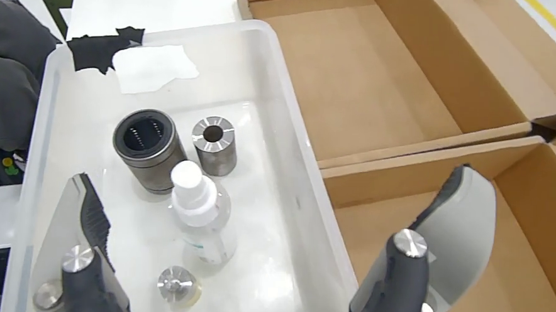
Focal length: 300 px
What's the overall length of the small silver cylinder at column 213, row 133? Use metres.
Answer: around 0.058 metres
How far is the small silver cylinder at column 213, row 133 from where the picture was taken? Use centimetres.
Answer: Its depth is about 27.7 centimetres.
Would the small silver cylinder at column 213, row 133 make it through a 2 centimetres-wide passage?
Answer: nope
